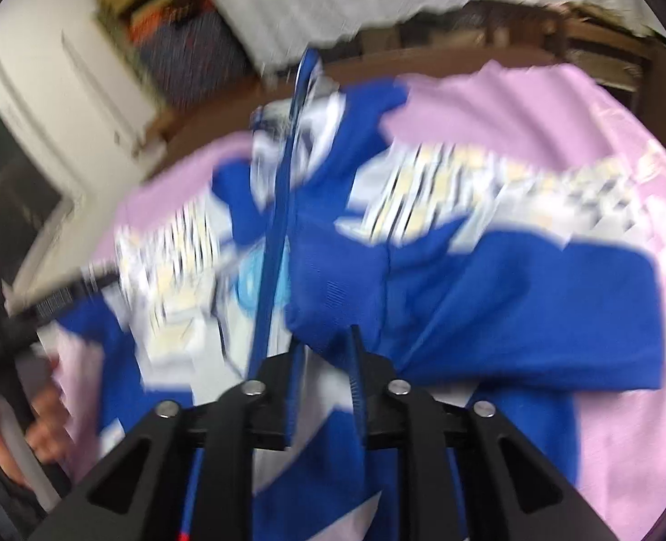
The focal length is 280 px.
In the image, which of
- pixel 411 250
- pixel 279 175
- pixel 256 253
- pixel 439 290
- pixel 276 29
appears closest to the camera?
pixel 439 290

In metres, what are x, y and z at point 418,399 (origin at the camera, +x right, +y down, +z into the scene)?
(0.025, 0.037, 0.071)

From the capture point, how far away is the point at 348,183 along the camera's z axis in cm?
20.8

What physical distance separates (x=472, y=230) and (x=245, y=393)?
0.486ft

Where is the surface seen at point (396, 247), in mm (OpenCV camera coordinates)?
(38, -14, 164)

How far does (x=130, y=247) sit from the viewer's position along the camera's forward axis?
25.3cm

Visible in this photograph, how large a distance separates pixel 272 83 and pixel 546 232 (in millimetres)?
1275

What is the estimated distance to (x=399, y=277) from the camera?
148 mm

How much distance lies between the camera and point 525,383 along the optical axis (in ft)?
0.327

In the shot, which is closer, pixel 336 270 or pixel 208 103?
pixel 336 270

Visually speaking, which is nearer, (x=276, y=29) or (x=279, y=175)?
(x=279, y=175)

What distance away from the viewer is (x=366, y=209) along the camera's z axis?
196 millimetres

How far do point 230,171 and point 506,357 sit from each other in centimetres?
26.5

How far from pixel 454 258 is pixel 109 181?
1.398 meters

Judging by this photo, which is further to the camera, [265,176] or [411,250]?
[265,176]

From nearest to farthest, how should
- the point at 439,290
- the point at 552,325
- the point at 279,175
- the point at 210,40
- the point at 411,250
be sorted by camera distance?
the point at 552,325 < the point at 439,290 < the point at 411,250 < the point at 279,175 < the point at 210,40

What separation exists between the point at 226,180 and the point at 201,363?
16.9 cm

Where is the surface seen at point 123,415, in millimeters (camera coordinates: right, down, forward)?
(-162, 115, 149)

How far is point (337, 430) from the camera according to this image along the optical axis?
12.2 cm

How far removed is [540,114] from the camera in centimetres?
19.8

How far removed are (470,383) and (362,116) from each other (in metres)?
0.216

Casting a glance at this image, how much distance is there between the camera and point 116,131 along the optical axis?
90.6 centimetres

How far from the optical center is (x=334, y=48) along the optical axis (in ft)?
2.823
